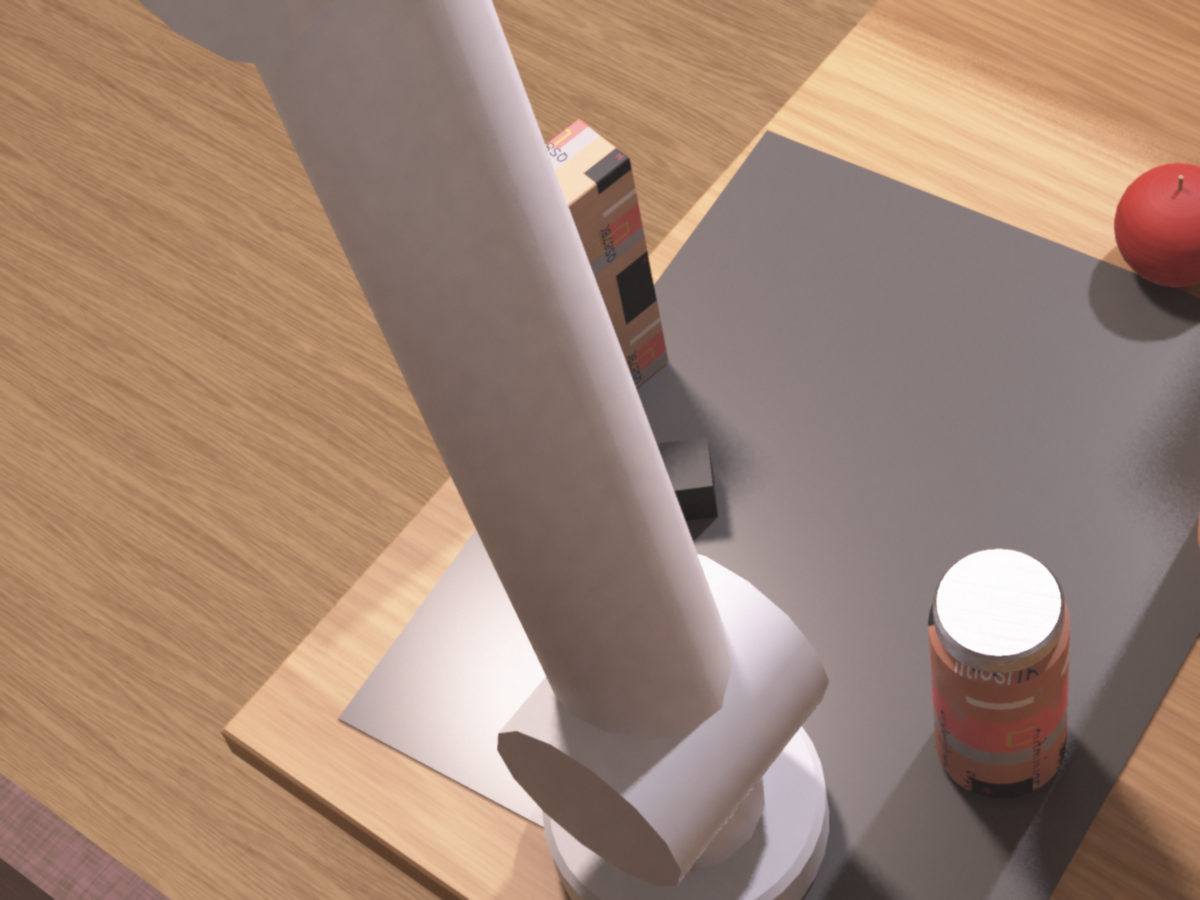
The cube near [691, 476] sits 1.4 m from the camera.
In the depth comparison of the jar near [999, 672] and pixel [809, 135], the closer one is the jar near [999, 672].
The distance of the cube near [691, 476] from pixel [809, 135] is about 0.3 m.
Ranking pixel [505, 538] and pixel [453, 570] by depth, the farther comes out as pixel [453, 570].
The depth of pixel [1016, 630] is 1.2 m.
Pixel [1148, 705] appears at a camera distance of 1.3 m.
